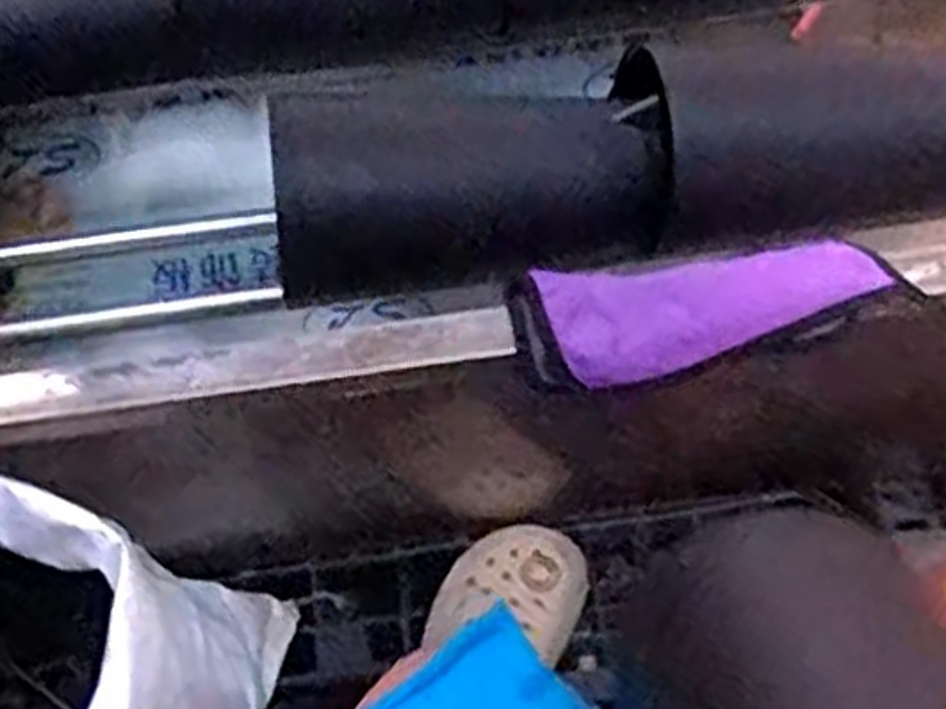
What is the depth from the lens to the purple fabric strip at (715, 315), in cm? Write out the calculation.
Opposite edges: (517, 339), (924, 294)
True size across the view ≈ 23.4 cm
Apparent size = √((924 - 517)² + (339 - 294)²) = 409 px
Focal length ≈ 1190 px
Depth = focal length × true size / apparent size = 1190 × 23.4 / 409 = 68.1 cm
